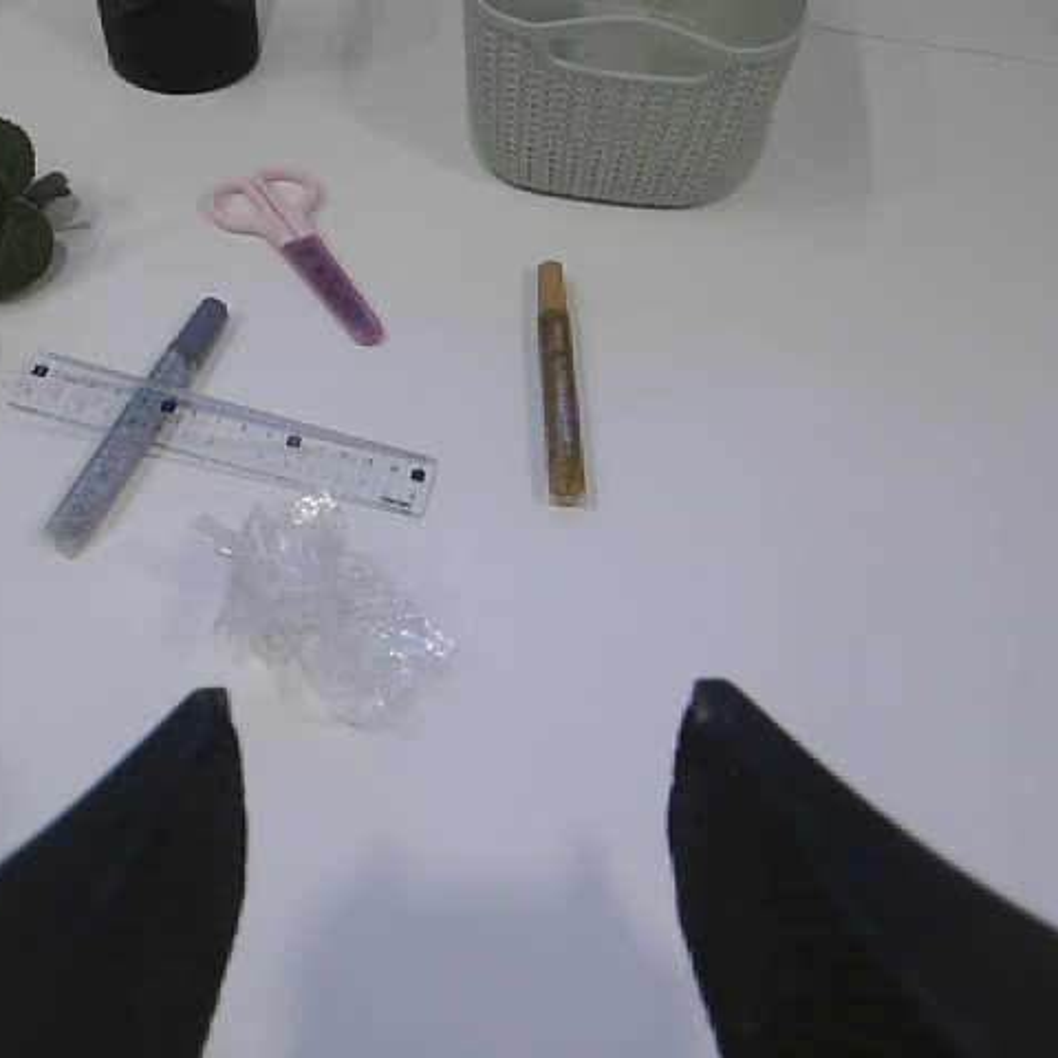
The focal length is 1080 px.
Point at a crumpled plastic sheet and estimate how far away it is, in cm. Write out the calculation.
Location: (318, 607)
Opposite edges: (242, 524), (398, 713)
Size in the image = √((398 − 242)² + (713 − 524)²) = 245 px
True size ≈ 8.8 cm
Depth = focal length × true size ÷ size in the image = 1080 × 8.8 ÷ 245 = 38.8 cm
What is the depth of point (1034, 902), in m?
0.340
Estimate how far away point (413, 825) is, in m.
0.342
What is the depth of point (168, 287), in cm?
48.1
